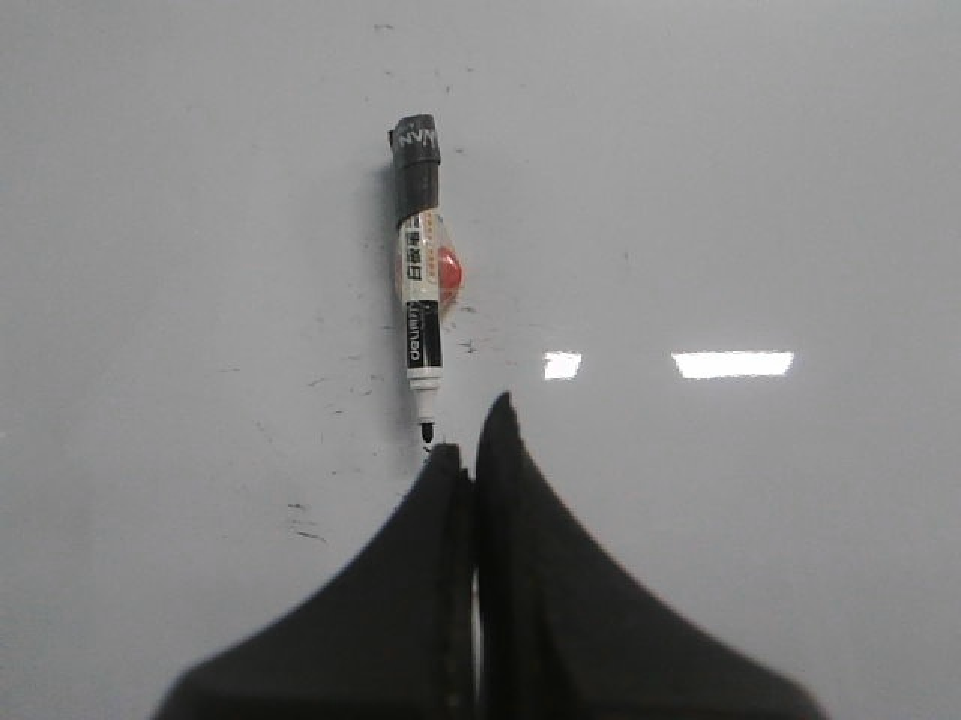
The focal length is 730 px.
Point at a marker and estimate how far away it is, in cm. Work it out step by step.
Location: (418, 287)
Edges: (396, 279), (440, 277)
Span in the image = √((440 − 396)² + (279 − 277)²) = 44 px
True span ≈ 1.9 cm
Depth = focal length × true span ÷ span in the image = 730 × 1.9 ÷ 44 = 31.5 cm
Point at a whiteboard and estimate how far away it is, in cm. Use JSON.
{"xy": [751, 180], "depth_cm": 33.9}
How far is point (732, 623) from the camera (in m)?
0.312
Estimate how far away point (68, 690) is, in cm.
31.3
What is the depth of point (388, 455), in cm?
32.4
